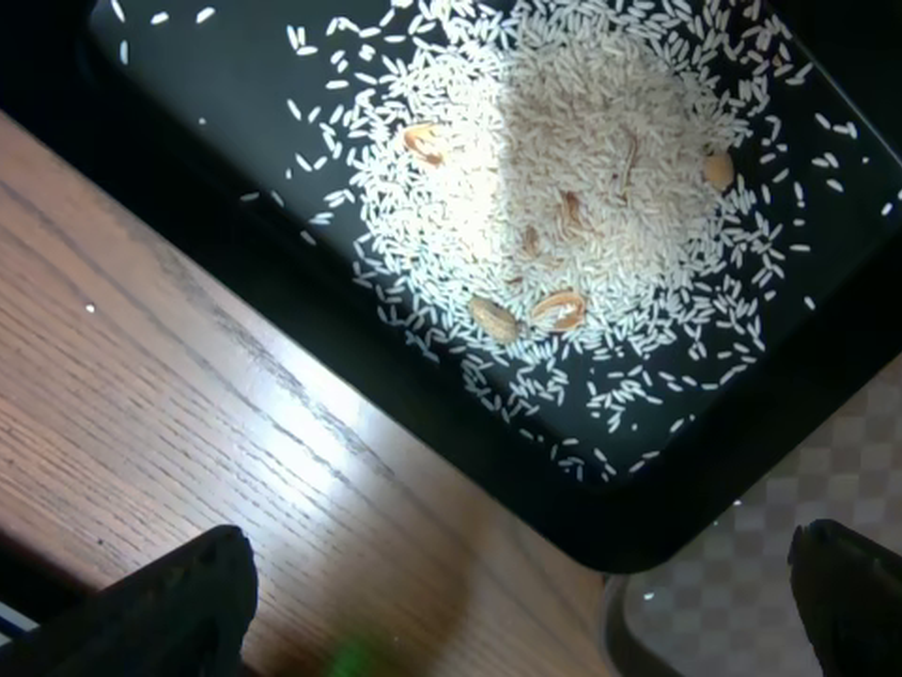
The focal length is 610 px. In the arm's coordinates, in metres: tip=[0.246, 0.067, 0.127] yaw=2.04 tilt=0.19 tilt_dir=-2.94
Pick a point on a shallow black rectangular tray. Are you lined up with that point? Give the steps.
Shallow black rectangular tray: at (19, 47)
Where the gripper would land: (499, 331)
Offset right in the image ≈ -0.143 m
Offset up in the image ≈ 0.092 m
Image right, in the arm's axes = (cos(yaw), sin(yaw)) = (cos(2.04), sin(2.04)) = (-0.452, 0.892)
Image up, in the arm's axes = (-sin(yaw), cos(yaw)) = (-0.892, -0.452)
Move = offset right × image right + offset up × image up = -0.143 × (-0.452, 0.892) + 0.092 × (-0.892, -0.452) = (-0.017, -0.169) m
Goal = tip + move = (0.246, 0.067) + (-0.017, -0.169) = (0.229, -0.102) m
Length of the move = √((-0.017)² + (-0.169)²) = 0.170 m
Lined up (within 0.02 m)? 0.170 ≥ 0.02, so no
